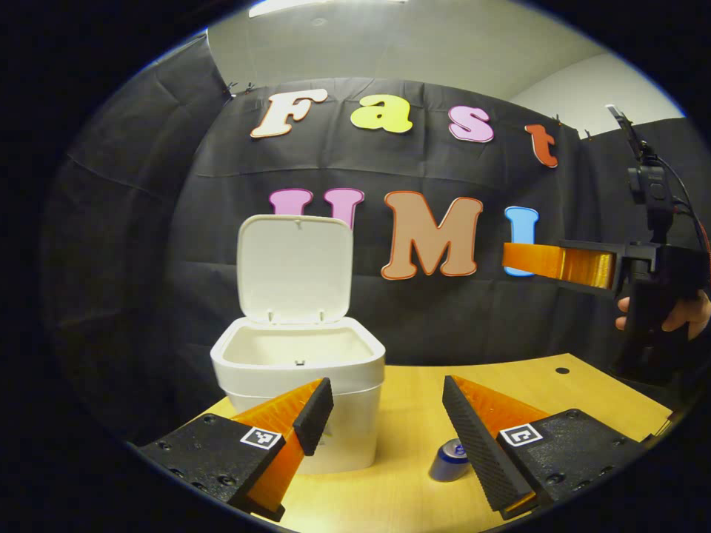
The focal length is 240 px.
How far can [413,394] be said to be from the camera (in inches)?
20.50

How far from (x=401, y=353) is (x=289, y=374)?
639mm

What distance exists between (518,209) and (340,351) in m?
0.763

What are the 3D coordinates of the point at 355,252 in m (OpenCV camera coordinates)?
(-0.002, -0.051, 0.736)

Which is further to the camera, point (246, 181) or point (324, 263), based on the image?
point (246, 181)

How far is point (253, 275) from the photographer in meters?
0.359

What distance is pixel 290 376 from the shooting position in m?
0.207

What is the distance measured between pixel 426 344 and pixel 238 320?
24.94 inches

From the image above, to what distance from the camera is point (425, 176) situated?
27.60 inches

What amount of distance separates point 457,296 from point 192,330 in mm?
1013

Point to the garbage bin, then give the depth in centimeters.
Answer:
(298, 370), 21.0 centimeters

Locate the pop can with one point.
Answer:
(449, 460)

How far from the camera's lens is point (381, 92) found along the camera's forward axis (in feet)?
2.314

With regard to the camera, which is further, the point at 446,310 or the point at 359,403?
the point at 446,310

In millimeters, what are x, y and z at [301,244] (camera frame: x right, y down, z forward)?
(-89, -40, 376)

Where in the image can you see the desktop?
(409,414)

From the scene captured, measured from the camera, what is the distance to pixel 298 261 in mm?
379

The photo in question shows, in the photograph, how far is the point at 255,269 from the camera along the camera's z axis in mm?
359

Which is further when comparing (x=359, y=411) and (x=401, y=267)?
(x=401, y=267)

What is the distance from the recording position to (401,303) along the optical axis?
74.3cm
